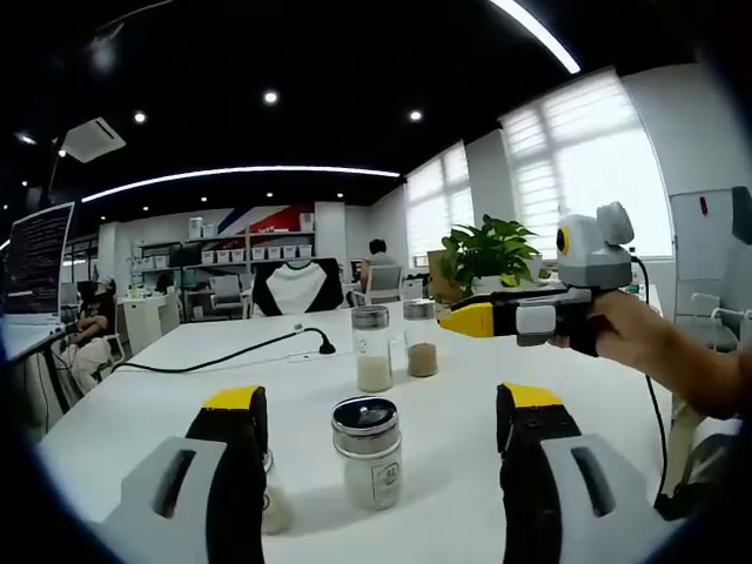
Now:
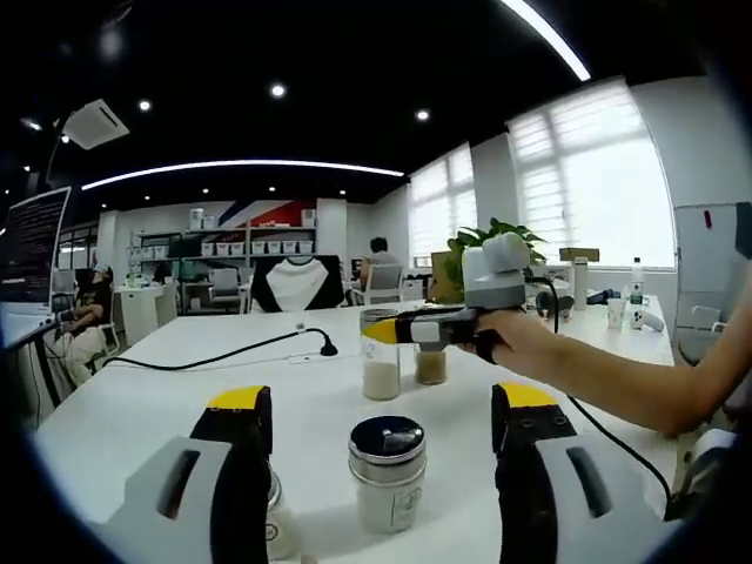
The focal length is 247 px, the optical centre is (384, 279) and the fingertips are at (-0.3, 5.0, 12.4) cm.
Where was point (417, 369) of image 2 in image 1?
[409, 362]
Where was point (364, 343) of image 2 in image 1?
[357, 339]
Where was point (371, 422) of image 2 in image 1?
[354, 403]
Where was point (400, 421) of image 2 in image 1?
[376, 399]
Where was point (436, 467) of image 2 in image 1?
[425, 451]
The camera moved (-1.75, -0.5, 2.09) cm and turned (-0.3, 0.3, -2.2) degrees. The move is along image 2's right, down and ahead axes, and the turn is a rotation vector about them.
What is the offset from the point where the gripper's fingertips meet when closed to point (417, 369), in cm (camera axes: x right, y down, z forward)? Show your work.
In image 1: (409, 362)
Lens distortion: small
With the camera's turn undone = (409, 362) rotated by (0.3, -0.3, 2.2) degrees = (404, 361)
Parallax in x = 404 - 417 = -13 px
Pixels from centre = 404 - 384 = 20 px
Depth = (focal length * move right - pixels from centre * move ahead) / parallax = (247 * (-1.75) - 20 * 2.09) / (-13) = (-432.25 - 41.8) / (-13) = -474.05 / (-13) = 36.5 cm
Right of the camera: about 5.2 cm
Down from the camera: about 14.0 cm
From the fingertips = (right, down, depth) - fingertips = (5.2, 14.0, 36.5) - (-0.3, 5.0, 12.4) = (5.5, 9.0, 24.1) cm
Between the fingers? no
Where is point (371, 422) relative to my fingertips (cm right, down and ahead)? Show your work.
In image 1: (354, 403)
Lens distortion: too large to triangulate
Estimated depth: about 13.0 cm
Right of the camera: about -0.7 cm
Down from the camera: about 8.5 cm
From the fingertips = (right, down, depth) - fingertips = (-0.7, 8.5, 13.0) - (-0.3, 5.0, 12.4) = (-0.4, 3.5, 0.6) cm
Between the fingers? no
